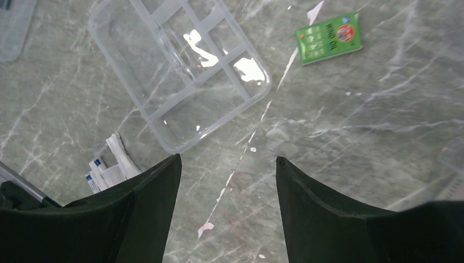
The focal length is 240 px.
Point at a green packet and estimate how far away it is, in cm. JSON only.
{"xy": [329, 38], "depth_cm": 23.0}
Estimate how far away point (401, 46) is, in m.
0.231
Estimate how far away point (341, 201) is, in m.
0.078
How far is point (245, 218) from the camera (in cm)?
30.6
